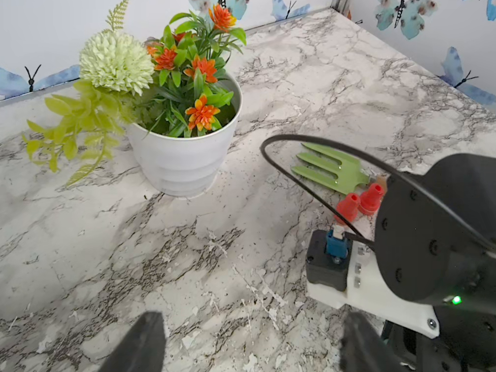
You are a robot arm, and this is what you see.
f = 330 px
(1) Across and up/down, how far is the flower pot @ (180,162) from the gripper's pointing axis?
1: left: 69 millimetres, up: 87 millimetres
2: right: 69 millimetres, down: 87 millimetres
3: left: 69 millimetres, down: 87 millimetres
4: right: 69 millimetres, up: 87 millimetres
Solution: 3: left: 69 millimetres, down: 87 millimetres
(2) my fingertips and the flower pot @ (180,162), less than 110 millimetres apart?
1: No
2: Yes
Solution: 1: No
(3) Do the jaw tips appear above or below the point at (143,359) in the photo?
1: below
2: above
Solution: 2: above
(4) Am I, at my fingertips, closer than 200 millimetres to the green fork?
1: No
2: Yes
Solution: 1: No
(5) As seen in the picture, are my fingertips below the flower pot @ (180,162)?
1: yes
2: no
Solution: 1: yes
